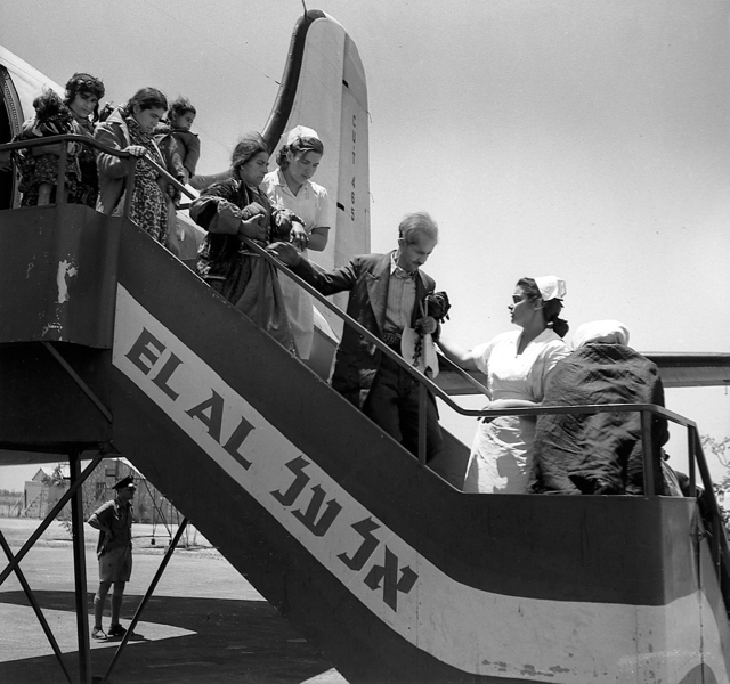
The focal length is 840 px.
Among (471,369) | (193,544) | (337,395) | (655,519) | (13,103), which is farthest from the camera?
(193,544)

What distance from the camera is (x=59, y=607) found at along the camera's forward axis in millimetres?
13906

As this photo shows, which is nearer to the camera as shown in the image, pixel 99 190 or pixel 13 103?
pixel 99 190

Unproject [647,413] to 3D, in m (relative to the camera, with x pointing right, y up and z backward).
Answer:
(1.20, -0.30, -3.58)

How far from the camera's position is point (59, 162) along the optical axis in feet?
15.7

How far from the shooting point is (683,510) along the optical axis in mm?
3799

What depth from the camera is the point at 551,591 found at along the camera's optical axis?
3676mm

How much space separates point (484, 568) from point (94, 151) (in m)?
3.80

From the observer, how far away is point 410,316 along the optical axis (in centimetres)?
496

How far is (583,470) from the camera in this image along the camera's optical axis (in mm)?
3826

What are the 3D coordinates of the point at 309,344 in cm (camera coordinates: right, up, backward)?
(-35, -2, -536)

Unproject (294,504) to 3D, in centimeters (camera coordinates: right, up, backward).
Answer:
(-35, -82, -425)

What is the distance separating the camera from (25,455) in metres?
9.86

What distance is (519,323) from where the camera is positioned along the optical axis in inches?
177

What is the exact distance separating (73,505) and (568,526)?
11.9 ft

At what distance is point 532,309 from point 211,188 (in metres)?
1.95

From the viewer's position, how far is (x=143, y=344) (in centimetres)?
469

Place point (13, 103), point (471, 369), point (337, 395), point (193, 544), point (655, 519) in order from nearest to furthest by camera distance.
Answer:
1. point (655, 519)
2. point (337, 395)
3. point (471, 369)
4. point (13, 103)
5. point (193, 544)

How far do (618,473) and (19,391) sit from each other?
339cm

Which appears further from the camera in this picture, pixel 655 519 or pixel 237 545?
pixel 237 545

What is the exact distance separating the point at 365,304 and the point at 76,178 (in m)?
2.21

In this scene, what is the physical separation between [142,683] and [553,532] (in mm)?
5720

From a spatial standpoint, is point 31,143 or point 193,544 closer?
point 31,143
